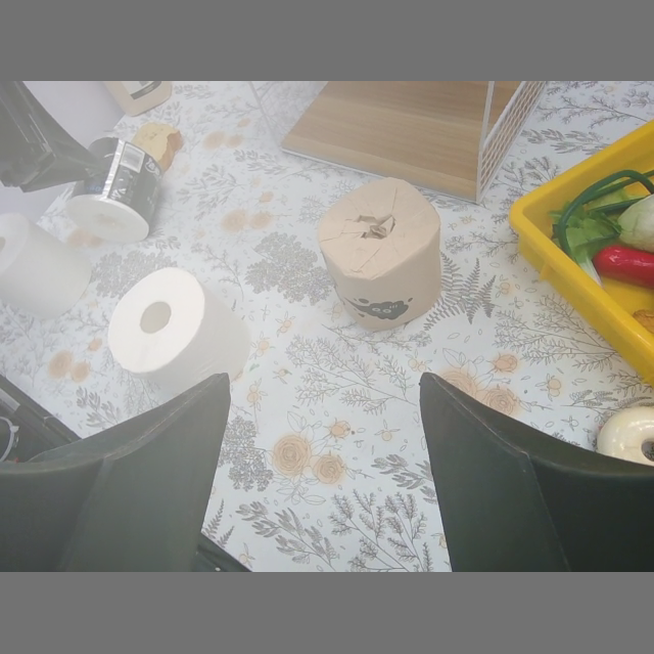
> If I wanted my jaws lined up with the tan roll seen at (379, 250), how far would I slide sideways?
Right: 44 mm.
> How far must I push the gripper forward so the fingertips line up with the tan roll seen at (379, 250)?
Approx. 189 mm.
